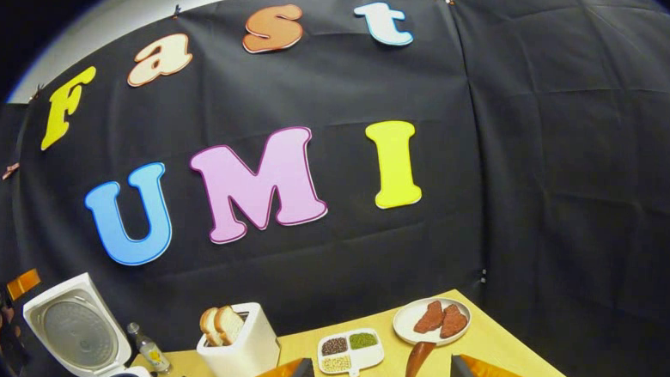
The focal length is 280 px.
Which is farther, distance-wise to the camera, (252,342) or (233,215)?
(233,215)

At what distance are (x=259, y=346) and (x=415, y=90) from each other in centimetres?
96.5

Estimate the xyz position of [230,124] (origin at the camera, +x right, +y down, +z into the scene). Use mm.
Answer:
(-309, -222, 760)

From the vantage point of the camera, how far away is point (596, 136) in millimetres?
505

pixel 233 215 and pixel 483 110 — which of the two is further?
pixel 483 110

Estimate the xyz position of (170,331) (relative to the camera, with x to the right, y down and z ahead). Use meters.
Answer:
(-0.585, 0.492, 0.687)

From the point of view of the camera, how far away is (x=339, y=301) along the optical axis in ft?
2.632

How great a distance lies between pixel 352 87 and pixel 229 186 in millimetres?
501

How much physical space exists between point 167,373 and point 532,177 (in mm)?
1336

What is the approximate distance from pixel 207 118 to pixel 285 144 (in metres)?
0.266

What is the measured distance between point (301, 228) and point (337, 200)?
0.139 meters

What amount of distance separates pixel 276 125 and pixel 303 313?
0.649m

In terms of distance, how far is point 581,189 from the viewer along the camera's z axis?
564 mm

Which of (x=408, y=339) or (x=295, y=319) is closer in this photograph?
(x=408, y=339)

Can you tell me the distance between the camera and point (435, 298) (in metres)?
0.641

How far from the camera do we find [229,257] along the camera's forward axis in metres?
0.752

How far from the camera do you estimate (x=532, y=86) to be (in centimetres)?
69.4

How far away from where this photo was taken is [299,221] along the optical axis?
78.8 cm

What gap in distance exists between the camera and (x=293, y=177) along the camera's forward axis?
2.586 feet

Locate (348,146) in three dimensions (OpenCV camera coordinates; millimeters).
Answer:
(37, -144, 822)

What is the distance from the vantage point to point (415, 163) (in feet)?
2.830
